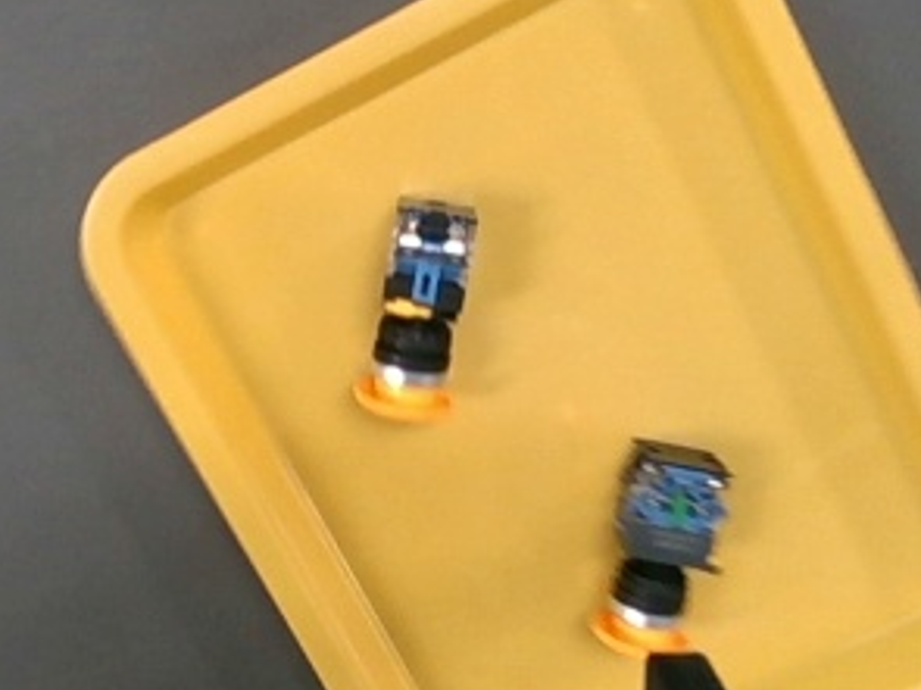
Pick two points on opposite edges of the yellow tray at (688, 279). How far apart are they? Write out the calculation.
Actual size ≈ 26.8 cm
Opposite edges: (258, 566), (898, 247)
Size in the image = √((898 - 258)² + (566 - 247)²) = 715 px
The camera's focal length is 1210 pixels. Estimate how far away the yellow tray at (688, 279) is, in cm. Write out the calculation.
Depth = focal length × actual size / size in the image = 1210 × 26.8 / 715 = 45.4 cm
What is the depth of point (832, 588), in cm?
48.8
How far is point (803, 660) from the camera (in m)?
0.495
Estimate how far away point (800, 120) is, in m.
0.433
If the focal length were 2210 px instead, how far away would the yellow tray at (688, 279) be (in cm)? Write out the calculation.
Depth = focal length × actual size / size in the image = 2210 × 26.8 / 715 = 82.8 cm
